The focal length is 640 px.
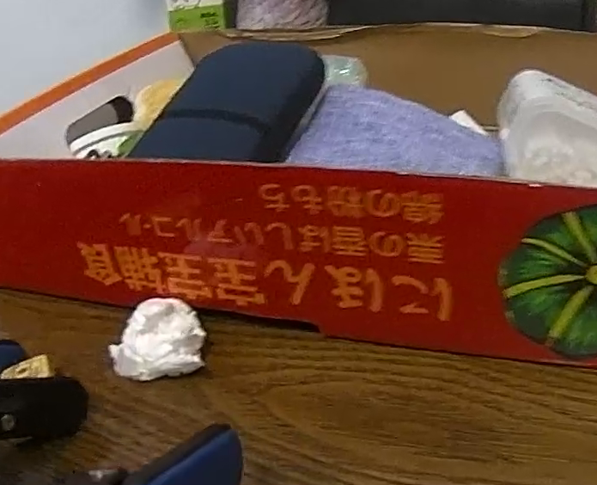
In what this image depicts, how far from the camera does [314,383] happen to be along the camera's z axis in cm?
21.7

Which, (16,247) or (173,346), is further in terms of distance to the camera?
(16,247)

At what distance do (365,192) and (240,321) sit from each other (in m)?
0.09

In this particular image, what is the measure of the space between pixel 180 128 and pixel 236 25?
483 millimetres

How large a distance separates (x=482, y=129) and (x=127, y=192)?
248mm

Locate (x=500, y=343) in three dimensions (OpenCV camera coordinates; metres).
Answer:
(0.068, 0.034, 0.206)

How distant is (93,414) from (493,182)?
15.9cm

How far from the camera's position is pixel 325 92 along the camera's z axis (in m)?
0.32

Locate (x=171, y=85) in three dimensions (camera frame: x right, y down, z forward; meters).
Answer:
(-0.075, -0.089, 0.356)

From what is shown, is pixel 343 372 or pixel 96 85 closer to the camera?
pixel 343 372

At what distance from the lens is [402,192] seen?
0.19 meters

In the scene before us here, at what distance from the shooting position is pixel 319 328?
234mm

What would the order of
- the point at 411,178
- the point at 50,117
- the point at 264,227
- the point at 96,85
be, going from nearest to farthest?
the point at 411,178
the point at 264,227
the point at 50,117
the point at 96,85

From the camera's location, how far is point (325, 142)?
0.29 meters

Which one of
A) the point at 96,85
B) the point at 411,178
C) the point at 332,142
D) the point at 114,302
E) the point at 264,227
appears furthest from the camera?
the point at 96,85

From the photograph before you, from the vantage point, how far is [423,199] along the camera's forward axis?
187mm

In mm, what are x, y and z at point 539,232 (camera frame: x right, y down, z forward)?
(70, -3, 178)

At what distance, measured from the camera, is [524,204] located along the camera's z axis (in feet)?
0.57

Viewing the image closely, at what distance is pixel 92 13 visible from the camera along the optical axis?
926 millimetres

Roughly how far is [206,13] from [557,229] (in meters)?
0.64

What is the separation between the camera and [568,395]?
19.2 cm

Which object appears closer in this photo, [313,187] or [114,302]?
[313,187]

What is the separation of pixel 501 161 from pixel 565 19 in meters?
0.32
